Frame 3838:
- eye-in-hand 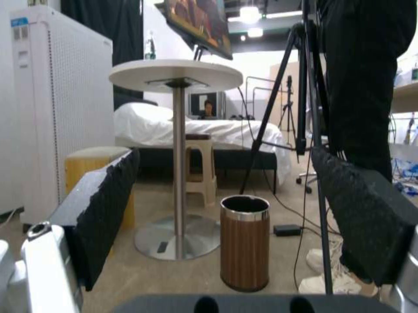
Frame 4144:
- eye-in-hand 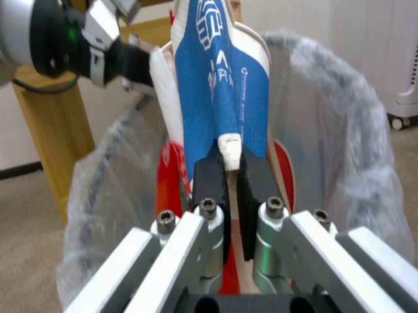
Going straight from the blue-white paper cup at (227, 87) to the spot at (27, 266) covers 0.89 m.
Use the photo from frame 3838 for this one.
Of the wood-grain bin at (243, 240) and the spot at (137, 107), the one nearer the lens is the wood-grain bin at (243, 240).
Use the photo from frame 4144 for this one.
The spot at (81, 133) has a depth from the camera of 0.94 m.
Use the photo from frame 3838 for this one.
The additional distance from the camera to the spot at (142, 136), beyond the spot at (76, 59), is 1.13 m.
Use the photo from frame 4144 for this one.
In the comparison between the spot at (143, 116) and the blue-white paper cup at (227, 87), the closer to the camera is the blue-white paper cup at (227, 87).
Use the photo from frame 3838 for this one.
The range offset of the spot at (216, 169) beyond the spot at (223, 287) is 1.36 m.
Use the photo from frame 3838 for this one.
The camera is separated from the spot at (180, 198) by 1.28 m.
